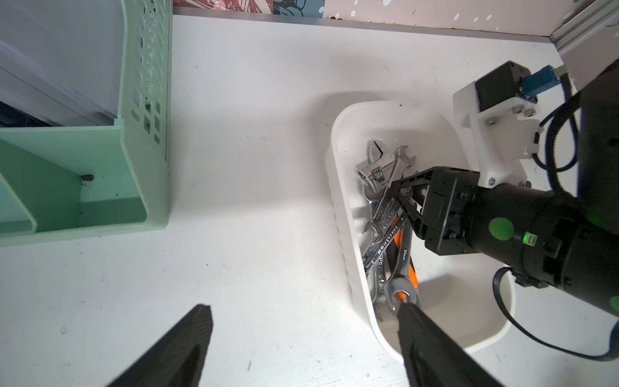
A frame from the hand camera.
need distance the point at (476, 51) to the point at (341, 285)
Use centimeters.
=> 48.6 centimeters
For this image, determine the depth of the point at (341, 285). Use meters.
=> 0.254 meters
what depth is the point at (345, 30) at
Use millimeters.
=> 368 millimeters
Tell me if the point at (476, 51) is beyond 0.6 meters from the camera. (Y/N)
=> N
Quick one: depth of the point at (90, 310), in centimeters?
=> 20.5 centimeters
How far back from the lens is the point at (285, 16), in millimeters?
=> 371 millimeters
